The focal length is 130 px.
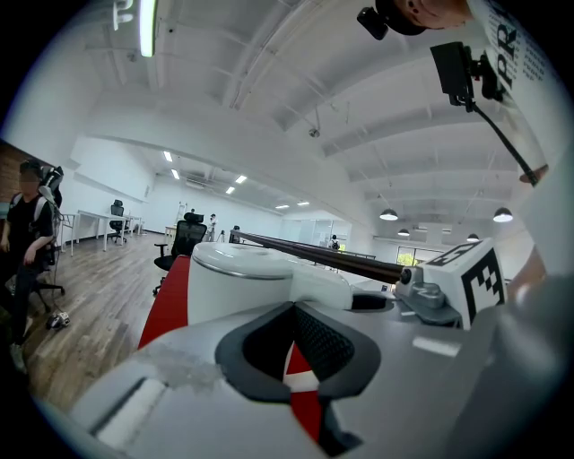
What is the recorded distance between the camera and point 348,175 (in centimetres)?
395.5

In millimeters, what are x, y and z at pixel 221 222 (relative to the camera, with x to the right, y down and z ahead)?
(-2792, -434, 5223)

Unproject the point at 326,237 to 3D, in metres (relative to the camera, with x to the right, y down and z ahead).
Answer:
(1.390, 0.145, 4.996)

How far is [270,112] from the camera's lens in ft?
6.966

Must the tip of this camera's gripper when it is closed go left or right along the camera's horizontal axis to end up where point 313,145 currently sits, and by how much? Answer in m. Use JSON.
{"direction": "right", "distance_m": 0.600}

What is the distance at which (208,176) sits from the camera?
178.24 inches

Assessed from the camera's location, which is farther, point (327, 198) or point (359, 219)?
point (359, 219)

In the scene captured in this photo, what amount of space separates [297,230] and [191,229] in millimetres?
4168

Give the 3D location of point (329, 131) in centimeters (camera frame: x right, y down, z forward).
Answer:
(88.0, -222.1, 247.4)

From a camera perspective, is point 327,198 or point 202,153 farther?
point 327,198

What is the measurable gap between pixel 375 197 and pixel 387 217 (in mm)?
1740

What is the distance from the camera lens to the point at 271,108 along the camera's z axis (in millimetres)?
2028

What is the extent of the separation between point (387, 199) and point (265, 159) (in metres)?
4.151

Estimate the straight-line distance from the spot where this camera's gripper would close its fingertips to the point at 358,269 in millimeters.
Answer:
489

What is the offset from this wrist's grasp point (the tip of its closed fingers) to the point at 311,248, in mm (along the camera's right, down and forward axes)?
(116, 32, 625)

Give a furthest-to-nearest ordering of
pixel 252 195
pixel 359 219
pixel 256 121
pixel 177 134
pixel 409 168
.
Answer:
pixel 252 195
pixel 359 219
pixel 409 168
pixel 256 121
pixel 177 134

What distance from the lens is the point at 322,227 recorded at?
199.09 inches

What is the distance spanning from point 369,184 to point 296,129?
295.8 cm

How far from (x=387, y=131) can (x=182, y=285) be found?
11.550ft

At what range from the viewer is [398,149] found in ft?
7.505

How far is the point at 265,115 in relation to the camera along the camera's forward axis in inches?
86.55

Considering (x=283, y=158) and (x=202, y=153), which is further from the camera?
(x=283, y=158)

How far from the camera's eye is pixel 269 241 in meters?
1.121

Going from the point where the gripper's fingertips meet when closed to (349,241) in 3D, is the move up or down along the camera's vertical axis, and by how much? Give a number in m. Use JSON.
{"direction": "down", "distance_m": 0.239}

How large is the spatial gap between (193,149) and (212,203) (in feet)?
11.963

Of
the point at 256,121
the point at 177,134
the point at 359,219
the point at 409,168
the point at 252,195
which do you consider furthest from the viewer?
the point at 252,195

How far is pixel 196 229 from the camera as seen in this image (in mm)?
1698
